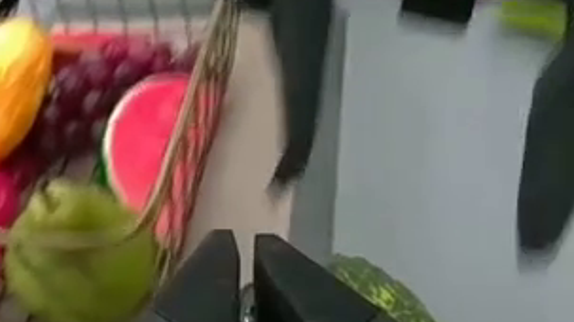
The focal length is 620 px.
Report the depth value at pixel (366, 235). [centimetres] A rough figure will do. Looks like 36 centimetres.
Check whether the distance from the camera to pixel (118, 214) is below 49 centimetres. Yes
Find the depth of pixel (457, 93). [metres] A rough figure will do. Close to 0.44 metres.
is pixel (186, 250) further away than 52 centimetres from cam No
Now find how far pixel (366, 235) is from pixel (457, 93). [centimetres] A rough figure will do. Just about 14 centimetres.
